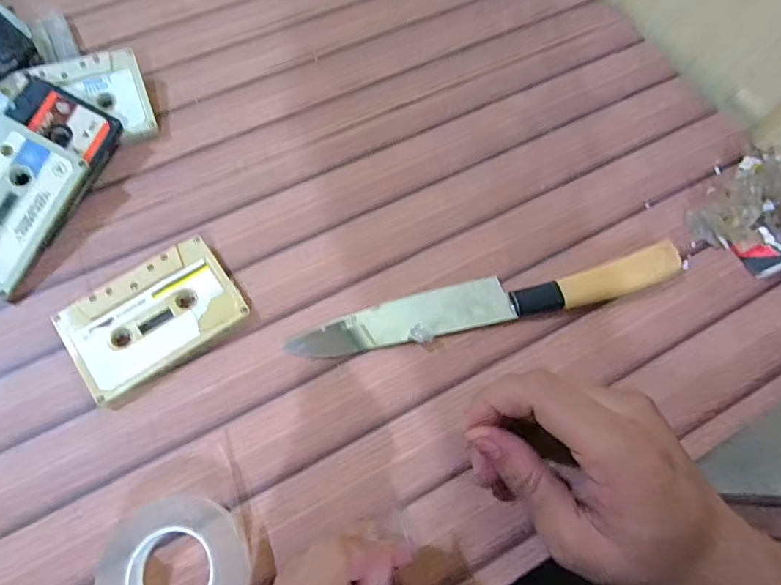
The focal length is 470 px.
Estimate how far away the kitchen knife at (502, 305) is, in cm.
29.0
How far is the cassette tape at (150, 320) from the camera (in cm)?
28.3
